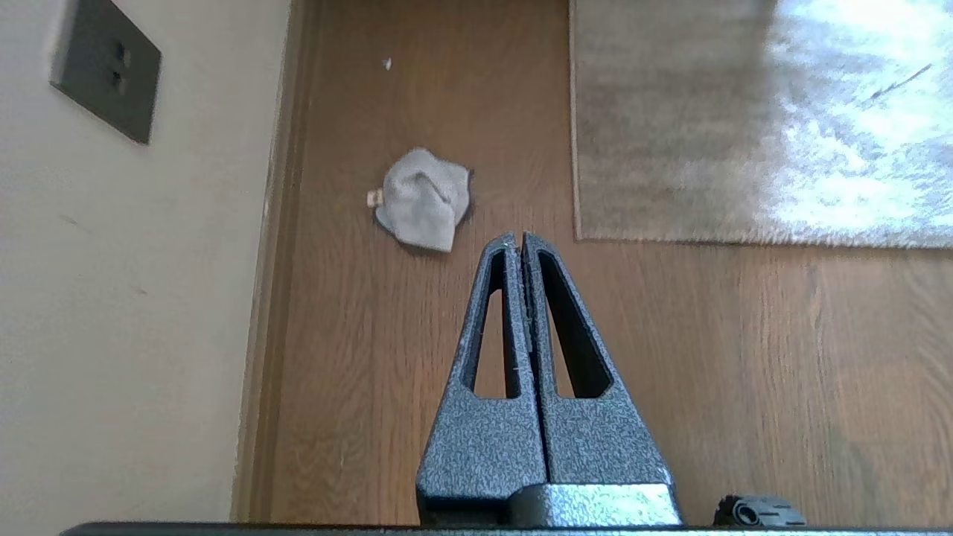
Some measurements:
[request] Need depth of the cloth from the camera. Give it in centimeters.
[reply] 64.7
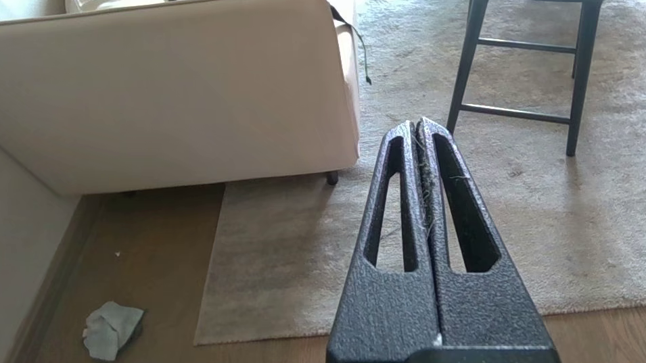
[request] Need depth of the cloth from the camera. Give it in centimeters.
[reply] 104.8
